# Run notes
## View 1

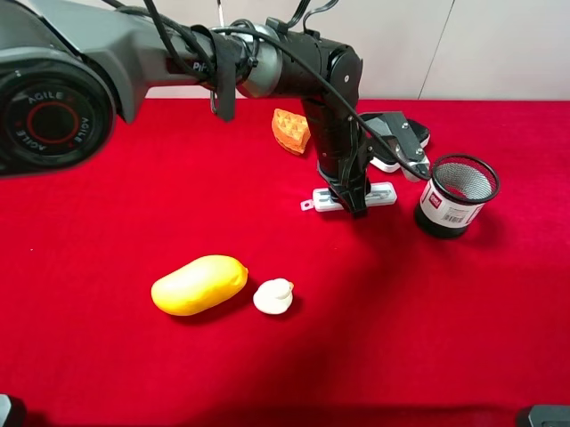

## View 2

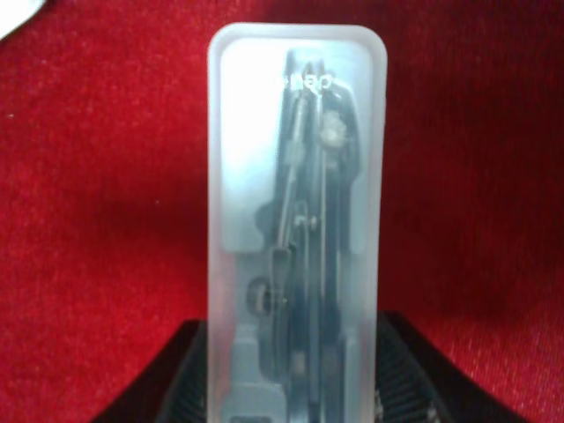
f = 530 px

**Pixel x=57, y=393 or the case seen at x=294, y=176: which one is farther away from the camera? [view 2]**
It would be pixel x=57, y=393.

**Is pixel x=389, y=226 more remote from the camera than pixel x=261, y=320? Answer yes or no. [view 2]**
Yes.

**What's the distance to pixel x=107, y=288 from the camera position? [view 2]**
Close to 0.134 meters.

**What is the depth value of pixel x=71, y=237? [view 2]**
Looks like 0.134 meters.

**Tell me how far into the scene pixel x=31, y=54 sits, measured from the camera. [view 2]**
About 0.132 meters.

